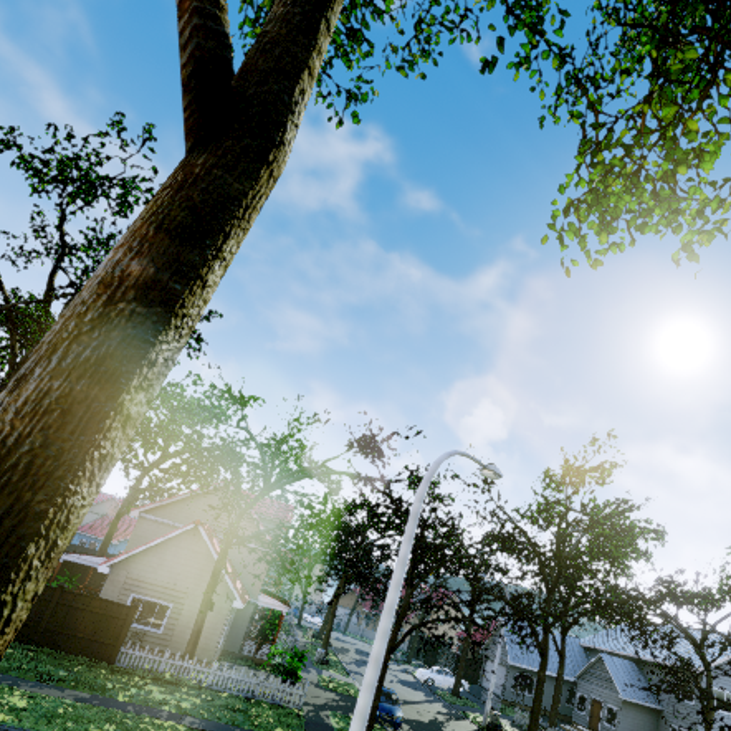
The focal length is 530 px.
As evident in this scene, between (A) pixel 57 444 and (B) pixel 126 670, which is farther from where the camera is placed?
(B) pixel 126 670

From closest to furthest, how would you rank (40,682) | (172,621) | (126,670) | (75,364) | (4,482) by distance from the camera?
(4,482)
(75,364)
(40,682)
(126,670)
(172,621)

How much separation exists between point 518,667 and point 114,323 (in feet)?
150

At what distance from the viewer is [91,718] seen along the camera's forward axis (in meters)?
15.5

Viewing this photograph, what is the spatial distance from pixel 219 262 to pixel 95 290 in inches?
44.8

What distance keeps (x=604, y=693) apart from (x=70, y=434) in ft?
141

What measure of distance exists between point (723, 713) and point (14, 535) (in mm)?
41988

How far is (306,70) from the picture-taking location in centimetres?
657

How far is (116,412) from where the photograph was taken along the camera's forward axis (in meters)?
4.73

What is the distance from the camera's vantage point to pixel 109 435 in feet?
15.4

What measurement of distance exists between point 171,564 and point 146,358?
2530 centimetres

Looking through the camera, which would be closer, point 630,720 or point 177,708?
point 177,708

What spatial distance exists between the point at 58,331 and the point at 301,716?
22153 millimetres

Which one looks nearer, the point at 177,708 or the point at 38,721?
the point at 38,721

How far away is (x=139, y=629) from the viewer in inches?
1003

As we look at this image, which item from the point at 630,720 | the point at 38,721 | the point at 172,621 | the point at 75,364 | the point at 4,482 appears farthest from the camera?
the point at 630,720

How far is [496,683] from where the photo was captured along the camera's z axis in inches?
1617

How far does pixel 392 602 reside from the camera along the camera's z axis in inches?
333

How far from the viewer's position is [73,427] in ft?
14.7

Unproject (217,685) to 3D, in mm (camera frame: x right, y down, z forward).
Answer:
(-6350, 14088, 22372)

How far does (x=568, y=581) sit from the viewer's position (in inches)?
1361

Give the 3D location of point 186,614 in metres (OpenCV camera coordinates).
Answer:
(-8.70, 12.48, 25.95)

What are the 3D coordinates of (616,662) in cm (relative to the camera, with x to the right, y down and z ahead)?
(1899, 2256, 3561)
